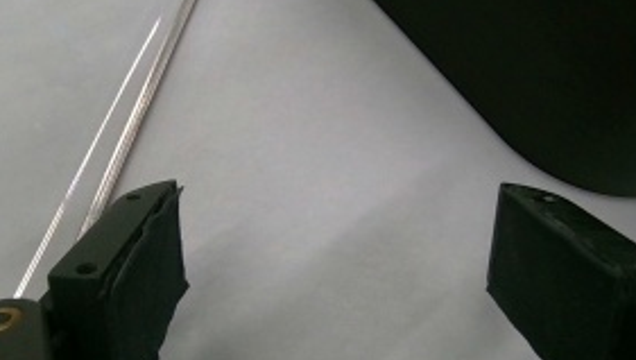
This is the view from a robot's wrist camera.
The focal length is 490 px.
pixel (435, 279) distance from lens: 12.3 centimeters
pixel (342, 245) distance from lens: 12.4 centimeters
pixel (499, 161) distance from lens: 14.0 centimeters
